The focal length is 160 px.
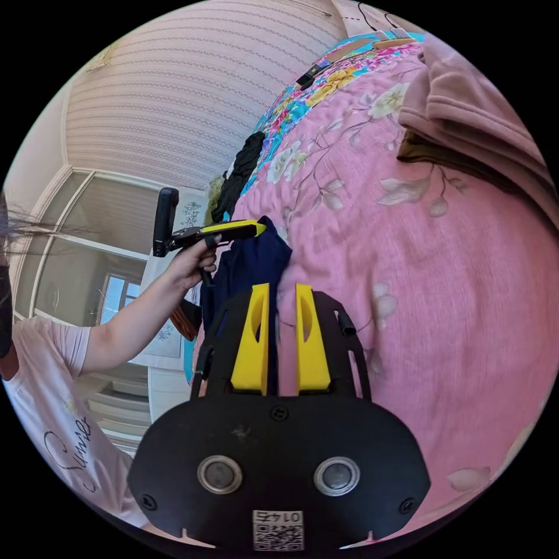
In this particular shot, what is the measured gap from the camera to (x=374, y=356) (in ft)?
0.322

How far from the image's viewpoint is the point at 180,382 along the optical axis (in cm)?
112.4

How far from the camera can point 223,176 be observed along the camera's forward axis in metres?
1.009

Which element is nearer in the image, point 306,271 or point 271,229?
point 306,271

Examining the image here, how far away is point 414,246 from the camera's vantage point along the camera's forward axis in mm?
92

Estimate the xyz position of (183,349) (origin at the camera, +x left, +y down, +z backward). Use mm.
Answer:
(759, 504, -1110)

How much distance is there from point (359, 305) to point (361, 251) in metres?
0.049

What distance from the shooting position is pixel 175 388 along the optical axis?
3.557 feet

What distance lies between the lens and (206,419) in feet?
0.132

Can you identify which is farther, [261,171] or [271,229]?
[261,171]

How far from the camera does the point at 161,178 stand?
51.77 inches

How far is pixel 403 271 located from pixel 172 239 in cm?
31.6

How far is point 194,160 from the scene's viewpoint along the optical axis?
1214 mm

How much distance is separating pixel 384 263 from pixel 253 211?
340 millimetres

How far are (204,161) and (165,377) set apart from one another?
2.049 metres

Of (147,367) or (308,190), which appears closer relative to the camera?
(308,190)

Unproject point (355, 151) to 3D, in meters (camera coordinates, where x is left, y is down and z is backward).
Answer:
(-0.091, -0.159, -0.142)

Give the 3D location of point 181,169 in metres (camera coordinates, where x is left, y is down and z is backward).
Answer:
(1.026, -1.230, -1.279)

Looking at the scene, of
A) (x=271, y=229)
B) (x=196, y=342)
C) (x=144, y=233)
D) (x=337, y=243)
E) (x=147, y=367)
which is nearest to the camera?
(x=337, y=243)

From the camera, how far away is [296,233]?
222 millimetres

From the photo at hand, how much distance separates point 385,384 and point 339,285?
94mm

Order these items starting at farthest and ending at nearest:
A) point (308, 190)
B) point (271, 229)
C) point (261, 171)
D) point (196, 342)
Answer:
point (196, 342), point (261, 171), point (271, 229), point (308, 190)

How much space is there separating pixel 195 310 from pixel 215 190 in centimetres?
86.5
